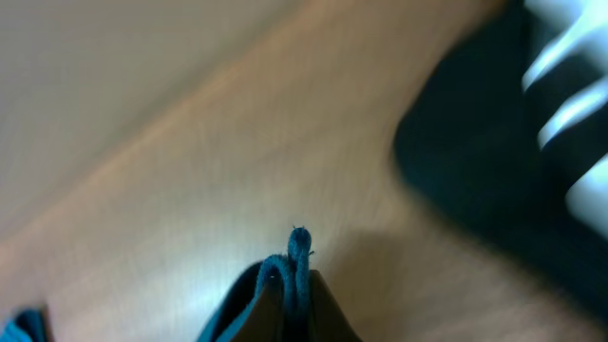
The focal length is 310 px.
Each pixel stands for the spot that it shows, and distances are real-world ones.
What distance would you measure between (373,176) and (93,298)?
280 mm

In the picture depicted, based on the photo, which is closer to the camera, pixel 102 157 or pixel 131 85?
pixel 131 85

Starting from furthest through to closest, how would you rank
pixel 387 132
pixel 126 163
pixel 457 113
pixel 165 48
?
pixel 126 163 > pixel 165 48 > pixel 387 132 > pixel 457 113

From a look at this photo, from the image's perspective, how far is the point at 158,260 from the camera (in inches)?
10.13

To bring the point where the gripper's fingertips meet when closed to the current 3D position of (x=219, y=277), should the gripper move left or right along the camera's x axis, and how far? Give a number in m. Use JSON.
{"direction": "left", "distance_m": 0.060}

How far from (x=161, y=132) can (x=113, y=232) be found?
10.5 cm

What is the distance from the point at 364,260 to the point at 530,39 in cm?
14.9

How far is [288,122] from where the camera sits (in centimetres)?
22.6

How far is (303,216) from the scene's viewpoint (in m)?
0.208

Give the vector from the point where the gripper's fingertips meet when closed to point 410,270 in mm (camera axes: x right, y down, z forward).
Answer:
(62, 22, 79)

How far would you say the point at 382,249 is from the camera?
183mm

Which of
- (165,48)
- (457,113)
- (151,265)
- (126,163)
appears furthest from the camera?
(126,163)

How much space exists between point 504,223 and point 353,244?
8.1 cm

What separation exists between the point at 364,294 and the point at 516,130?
121mm

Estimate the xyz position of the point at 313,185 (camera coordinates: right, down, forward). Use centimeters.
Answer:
(0.8, 1.1, 20.9)

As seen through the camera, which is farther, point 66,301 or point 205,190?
point 66,301

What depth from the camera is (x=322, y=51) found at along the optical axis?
22.3 centimetres

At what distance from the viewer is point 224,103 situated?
25.5cm

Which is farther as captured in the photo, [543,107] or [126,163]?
[126,163]

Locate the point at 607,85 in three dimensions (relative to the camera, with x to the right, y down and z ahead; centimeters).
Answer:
(13.7, -3.8, 13.7)

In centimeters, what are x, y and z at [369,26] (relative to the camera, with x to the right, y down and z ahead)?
(4.7, -9.9, 21.1)

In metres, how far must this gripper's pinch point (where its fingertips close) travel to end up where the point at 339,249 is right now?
0.103

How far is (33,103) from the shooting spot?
22.2 cm

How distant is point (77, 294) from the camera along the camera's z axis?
0.294 meters

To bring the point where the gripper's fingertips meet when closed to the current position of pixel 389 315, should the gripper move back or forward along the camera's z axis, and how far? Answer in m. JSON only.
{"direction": "forward", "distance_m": 0.080}

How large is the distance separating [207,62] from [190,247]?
5.81 inches

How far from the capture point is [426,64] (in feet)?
0.624
